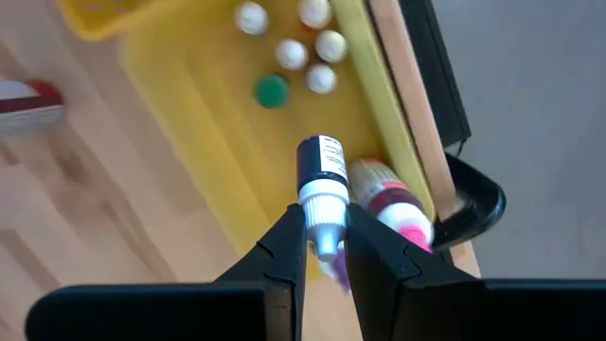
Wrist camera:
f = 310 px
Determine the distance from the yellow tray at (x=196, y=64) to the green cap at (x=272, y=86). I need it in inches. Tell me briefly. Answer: From the yellow tray at (x=196, y=64) to the green cap at (x=272, y=86) it is 3.5in.
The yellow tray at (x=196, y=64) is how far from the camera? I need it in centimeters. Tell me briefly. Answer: From the viewpoint of this photo, the yellow tray at (x=196, y=64) is 22.4cm away.
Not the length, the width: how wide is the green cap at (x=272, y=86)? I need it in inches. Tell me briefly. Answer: To fit around the green cap at (x=272, y=86), the fingers should spread 0.7in.
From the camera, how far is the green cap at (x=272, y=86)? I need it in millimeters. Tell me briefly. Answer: The green cap at (x=272, y=86) has a depth from the camera of 168mm.
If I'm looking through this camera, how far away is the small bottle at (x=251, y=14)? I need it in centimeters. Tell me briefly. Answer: From where the picture was taken, the small bottle at (x=251, y=14) is about 17.5cm away.
